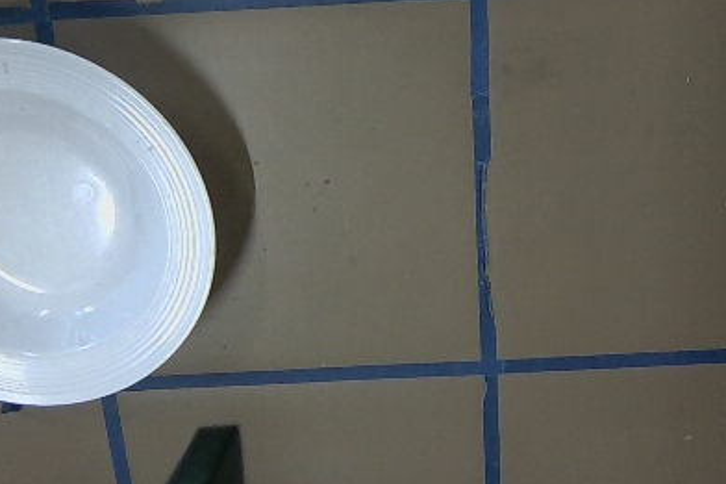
[INFO] the plate @ (26,217) side relative to gripper (left/right): left
[INFO] camera depth of the plate @ (26,217) (cm): 50.8
